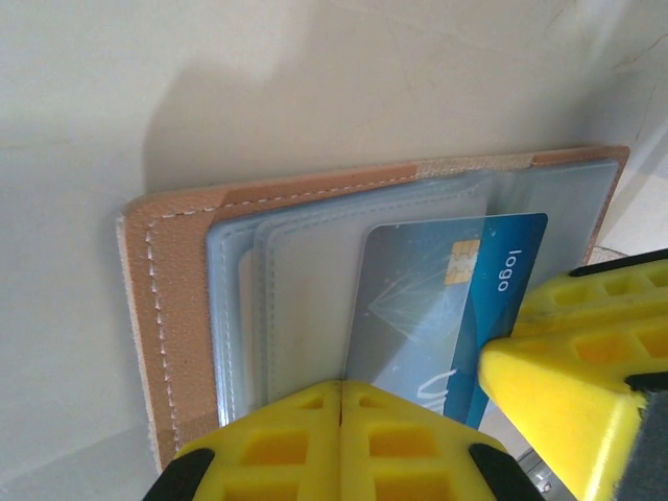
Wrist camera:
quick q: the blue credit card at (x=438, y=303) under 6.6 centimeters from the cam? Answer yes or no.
no
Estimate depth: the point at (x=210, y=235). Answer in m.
0.064 meters
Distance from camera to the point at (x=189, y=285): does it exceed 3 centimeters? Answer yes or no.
yes
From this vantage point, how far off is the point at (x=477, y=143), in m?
0.099 meters
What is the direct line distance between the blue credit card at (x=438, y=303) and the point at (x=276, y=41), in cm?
6.4 centimeters
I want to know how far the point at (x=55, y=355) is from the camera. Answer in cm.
6.2 centimeters
